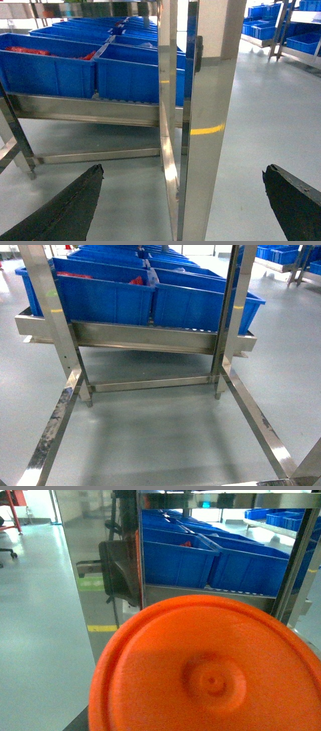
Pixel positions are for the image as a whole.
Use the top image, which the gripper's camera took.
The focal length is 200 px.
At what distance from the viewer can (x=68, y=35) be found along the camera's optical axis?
142.8 centimetres

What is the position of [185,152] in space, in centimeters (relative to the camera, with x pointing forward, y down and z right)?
(23.5, 3.2, 2.6)

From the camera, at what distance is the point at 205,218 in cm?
29.7

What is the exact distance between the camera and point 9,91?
811 millimetres

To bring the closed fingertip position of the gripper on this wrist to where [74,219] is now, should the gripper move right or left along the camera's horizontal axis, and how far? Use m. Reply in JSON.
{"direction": "left", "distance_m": 0.044}

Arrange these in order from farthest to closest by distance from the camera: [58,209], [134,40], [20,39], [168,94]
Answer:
[134,40] > [20,39] > [168,94] > [58,209]

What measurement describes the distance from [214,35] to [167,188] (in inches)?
20.16

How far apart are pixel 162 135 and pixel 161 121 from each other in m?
0.06

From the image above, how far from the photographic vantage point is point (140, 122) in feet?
2.99

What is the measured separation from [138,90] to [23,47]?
2.204 feet

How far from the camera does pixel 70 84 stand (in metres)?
0.83

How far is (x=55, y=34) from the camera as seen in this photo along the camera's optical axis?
1.38 m

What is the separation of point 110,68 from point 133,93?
0.14 metres

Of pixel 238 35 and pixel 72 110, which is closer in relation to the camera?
pixel 238 35

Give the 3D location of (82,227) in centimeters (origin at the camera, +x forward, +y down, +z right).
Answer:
(8.4, 4.3, -3.4)

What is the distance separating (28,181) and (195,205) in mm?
870

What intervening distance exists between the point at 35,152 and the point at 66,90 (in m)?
0.41

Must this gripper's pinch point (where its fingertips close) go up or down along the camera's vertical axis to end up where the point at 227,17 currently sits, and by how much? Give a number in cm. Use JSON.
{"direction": "up", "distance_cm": 10.7}

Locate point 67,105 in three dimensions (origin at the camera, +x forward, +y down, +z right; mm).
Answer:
(824, -81, -392)

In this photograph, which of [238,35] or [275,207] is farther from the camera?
[238,35]

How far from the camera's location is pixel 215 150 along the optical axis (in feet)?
0.73

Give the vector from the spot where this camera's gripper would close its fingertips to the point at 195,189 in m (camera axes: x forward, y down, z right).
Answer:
(0.156, 0.060, 0.033)

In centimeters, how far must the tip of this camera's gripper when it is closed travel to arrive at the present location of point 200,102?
10.5

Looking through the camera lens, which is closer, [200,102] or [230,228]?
[200,102]

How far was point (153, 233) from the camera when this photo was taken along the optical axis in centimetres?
67.8

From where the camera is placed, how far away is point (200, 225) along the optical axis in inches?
11.69

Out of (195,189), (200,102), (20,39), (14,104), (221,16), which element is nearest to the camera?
(221,16)
